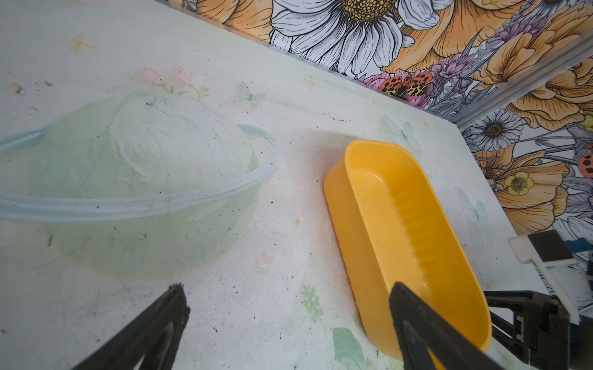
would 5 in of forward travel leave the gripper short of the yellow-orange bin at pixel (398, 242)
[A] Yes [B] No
[A]
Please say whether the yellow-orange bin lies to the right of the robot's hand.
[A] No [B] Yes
[B]
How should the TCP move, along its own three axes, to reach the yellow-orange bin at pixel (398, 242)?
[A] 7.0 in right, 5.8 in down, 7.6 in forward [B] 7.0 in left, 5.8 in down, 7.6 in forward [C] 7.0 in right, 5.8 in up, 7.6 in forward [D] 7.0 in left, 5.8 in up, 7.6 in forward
[A]
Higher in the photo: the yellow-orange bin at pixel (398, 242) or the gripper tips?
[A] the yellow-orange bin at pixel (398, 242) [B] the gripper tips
[A]
